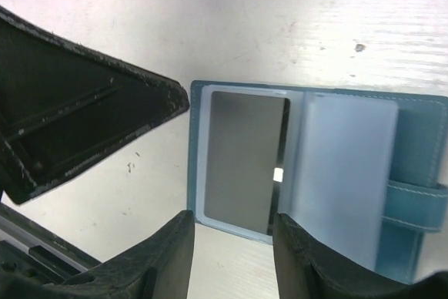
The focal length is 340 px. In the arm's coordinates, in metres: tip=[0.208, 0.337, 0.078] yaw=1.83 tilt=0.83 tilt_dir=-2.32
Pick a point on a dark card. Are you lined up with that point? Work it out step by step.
Dark card: pixel (243, 160)
Spot straight below the gripper: (285, 191)
Error right in the image ≈ -0.031 m
Error up in the image ≈ 0.016 m
Image right, in the arm's axes = (cos(yaw), sin(yaw)) = (cos(1.83), sin(1.83)) = (-0.256, 0.967)
Image up, in the arm's axes = (-sin(yaw), cos(yaw)) = (-0.967, -0.256)
Move = error right × image right + error up × image up = -0.031 × (-0.256, 0.967) + 0.016 × (-0.967, -0.256) = (-0.008, -0.034) m
Goal = tip + move = (0.208, 0.337) + (-0.008, -0.034) = (0.200, 0.303) m
Length of the move = √((-0.008)² + (-0.034)²) = 0.035 m
Lined up (within 0.02 m)? 0.035 ≥ 0.02, so no
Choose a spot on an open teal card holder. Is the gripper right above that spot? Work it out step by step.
Open teal card holder: pixel (419, 133)
Spot straight below the gripper: (285, 191)
Error right in the image ≈ 0.068 m
Error up in the image ≈ 0.037 m
Image right, in the arm's axes = (cos(yaw), sin(yaw)) = (cos(1.83), sin(1.83)) = (-0.256, 0.967)
Image up, in the arm's axes = (-sin(yaw), cos(yaw)) = (-0.967, -0.256)
Move = error right × image right + error up × image up = 0.068 × (-0.256, 0.967) + 0.037 × (-0.967, -0.256) = (-0.053, 0.056) m
Goal = tip + move = (0.208, 0.337) + (-0.053, 0.056) = (0.155, 0.393) m
Length of the move = √((-0.053)² + 0.056²) = 0.077 m
Lined up (within 0.02 m)? 0.077 ≥ 0.02, so no
